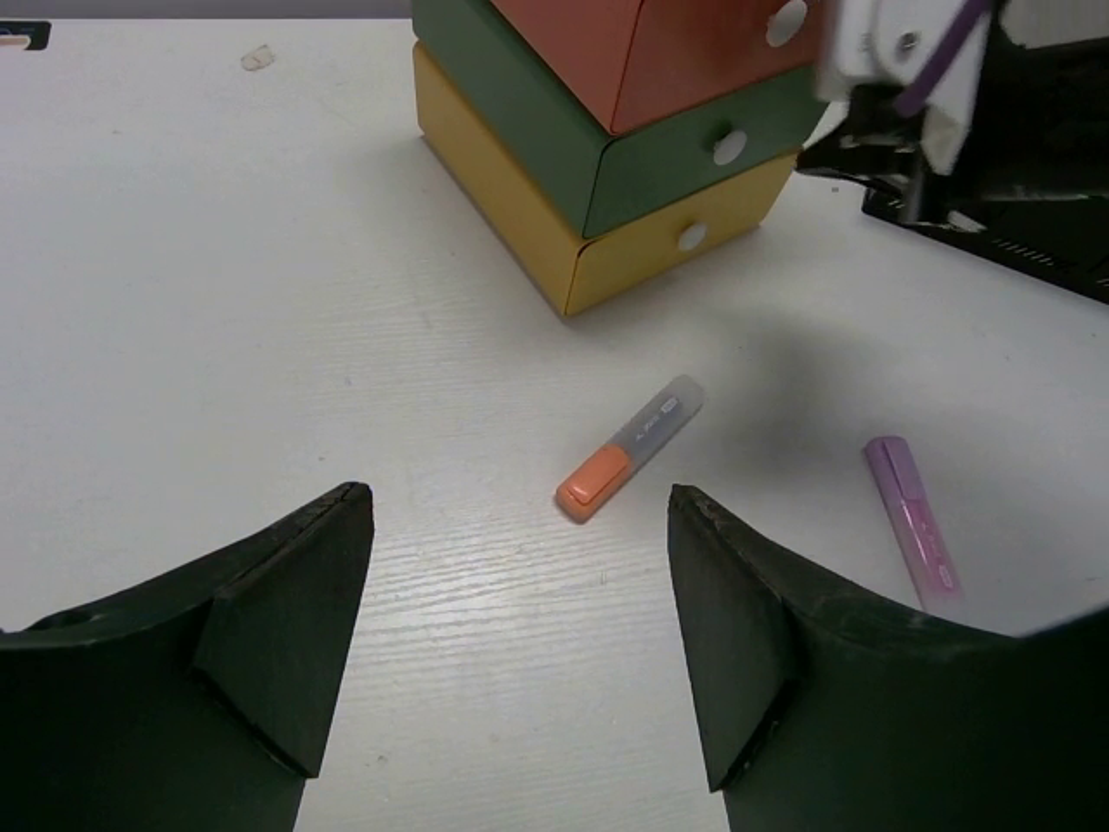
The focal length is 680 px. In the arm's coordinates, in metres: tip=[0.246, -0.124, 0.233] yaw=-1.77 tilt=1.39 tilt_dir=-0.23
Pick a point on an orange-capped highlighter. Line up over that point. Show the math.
Orange-capped highlighter: pixel (586, 489)
Spot straight below the gripper: (468, 668)
Gap right in the image: about 0.059 m
Gap up in the image: about 0.095 m
Image right, in the arm's axes = (cos(yaw), sin(yaw)) = (cos(-1.77), sin(-1.77)) = (-0.198, -0.980)
Image up, in the arm's axes = (-sin(yaw), cos(yaw)) = (0.980, -0.198)
Move = gap right * image right + gap up * image up = 0.059 * (-0.198, -0.980) + 0.095 * (0.980, -0.198) = (0.081, -0.077) m
New position = tip + move = (0.246, -0.124) + (0.081, -0.077) = (0.327, -0.201) m
Distance to move = sqrt(0.081^2 + (-0.077)^2) = 0.112 m
Already lined up (within 0.02 m)? 0.112 >= 0.02, so no
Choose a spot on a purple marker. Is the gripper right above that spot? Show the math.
Purple marker: pixel (894, 472)
Spot straight below the gripper: (468, 668)
Gap right in the image: about 0.250 m
Gap up in the image: about 0.117 m
Image right, in the arm's axes = (cos(yaw), sin(yaw)) = (cos(-1.77), sin(-1.77)) = (-0.198, -0.980)
Image up, in the arm's axes = (-sin(yaw), cos(yaw)) = (0.980, -0.198)
Move = gap right * image right + gap up * image up = 0.250 * (-0.198, -0.980) + 0.117 * (0.980, -0.198) = (0.065, -0.268) m
New position = tip + move = (0.246, -0.124) + (0.065, -0.268) = (0.311, -0.392) m
Distance to move = sqrt(0.065^2 + (-0.268)^2) = 0.276 m
Lined up (within 0.02 m)? 0.276 >= 0.02, so no
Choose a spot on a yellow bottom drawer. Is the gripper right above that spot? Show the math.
Yellow bottom drawer: pixel (579, 273)
Spot straight below the gripper: (468, 668)
Gap right in the image: about 0.051 m
Gap up in the image: about 0.219 m
Image right, in the arm's axes = (cos(yaw), sin(yaw)) = (cos(-1.77), sin(-1.77)) = (-0.198, -0.980)
Image up, in the arm's axes = (-sin(yaw), cos(yaw)) = (0.980, -0.198)
Move = gap right * image right + gap up * image up = 0.051 * (-0.198, -0.980) + 0.219 * (0.980, -0.198) = (0.205, -0.093) m
New position = tip + move = (0.246, -0.124) + (0.205, -0.093) = (0.451, -0.217) m
Distance to move = sqrt(0.205^2 + (-0.093)^2) = 0.225 m
Lined up (within 0.02 m)? 0.225 >= 0.02, so no
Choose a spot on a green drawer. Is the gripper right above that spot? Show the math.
Green drawer: pixel (602, 181)
Spot straight below the gripper: (468, 668)
Gap right in the image: about 0.048 m
Gap up in the image: about 0.215 m
Image right, in the arm's axes = (cos(yaw), sin(yaw)) = (cos(-1.77), sin(-1.77)) = (-0.198, -0.980)
Image up, in the arm's axes = (-sin(yaw), cos(yaw)) = (0.980, -0.198)
Move = gap right * image right + gap up * image up = 0.048 * (-0.198, -0.980) + 0.215 * (0.980, -0.198) = (0.201, -0.090) m
New position = tip + move = (0.246, -0.124) + (0.201, -0.090) = (0.447, -0.214) m
Distance to move = sqrt(0.201^2 + (-0.090)^2) = 0.220 m
Lined up (within 0.02 m)? 0.220 >= 0.02, so no
